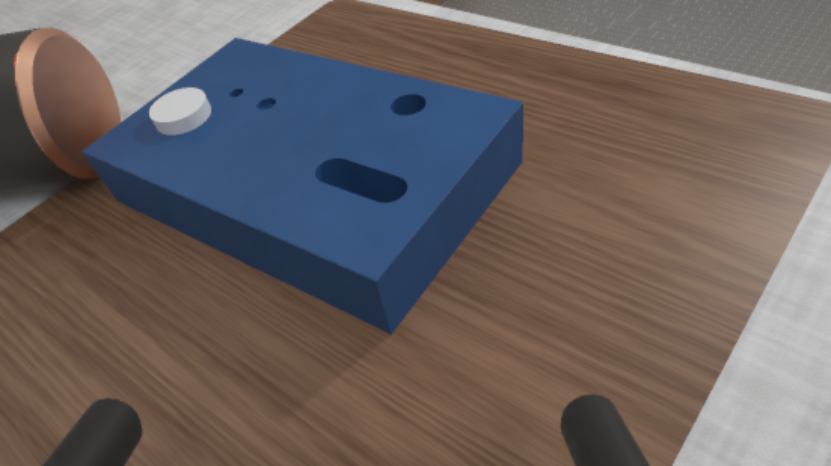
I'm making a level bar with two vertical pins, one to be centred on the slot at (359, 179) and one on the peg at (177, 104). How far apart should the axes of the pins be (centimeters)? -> Approximately 10.9 cm.
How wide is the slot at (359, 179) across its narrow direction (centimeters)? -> Approximately 1.5 cm.
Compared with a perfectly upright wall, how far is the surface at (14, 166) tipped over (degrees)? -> Approximately 11°.
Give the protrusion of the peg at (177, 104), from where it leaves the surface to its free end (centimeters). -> Approximately 0.7 cm.
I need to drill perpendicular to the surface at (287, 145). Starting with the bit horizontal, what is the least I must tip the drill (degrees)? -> Approximately 90°.
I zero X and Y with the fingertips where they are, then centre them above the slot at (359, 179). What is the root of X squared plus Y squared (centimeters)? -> Approximately 11.7 cm.
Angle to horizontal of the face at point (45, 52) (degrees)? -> Approximately 89°.
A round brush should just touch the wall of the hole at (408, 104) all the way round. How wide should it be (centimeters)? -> Approximately 1.6 cm.
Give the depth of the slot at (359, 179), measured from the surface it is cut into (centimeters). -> Approximately 1.9 cm.
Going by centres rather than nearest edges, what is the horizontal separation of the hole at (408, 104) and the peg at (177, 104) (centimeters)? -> Approximately 11.1 cm.
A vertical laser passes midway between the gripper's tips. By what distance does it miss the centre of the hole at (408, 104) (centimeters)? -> Approximately 16.3 cm.
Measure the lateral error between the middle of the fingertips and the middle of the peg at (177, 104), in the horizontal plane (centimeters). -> Approximately 20.4 cm.
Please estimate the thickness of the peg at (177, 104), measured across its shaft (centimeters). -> Approximately 2.8 cm.
